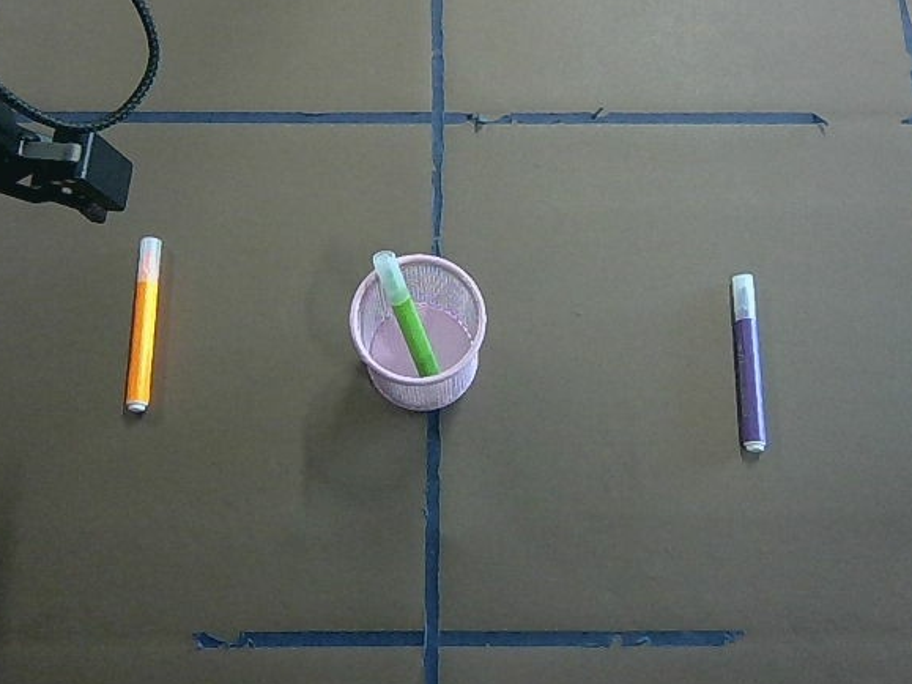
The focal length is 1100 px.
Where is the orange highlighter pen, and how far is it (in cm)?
(139, 386), 80.9 cm
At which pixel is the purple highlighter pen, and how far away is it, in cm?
(744, 295), 83.9 cm
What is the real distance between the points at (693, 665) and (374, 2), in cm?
57.6
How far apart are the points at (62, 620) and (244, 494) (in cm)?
14.7
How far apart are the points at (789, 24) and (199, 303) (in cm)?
53.8
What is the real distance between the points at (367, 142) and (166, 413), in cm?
26.3
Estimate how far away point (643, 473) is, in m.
0.796
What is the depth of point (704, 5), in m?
0.939
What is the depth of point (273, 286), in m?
0.848
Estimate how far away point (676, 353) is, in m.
0.829
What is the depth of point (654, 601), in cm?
76.5
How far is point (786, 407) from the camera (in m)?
0.818
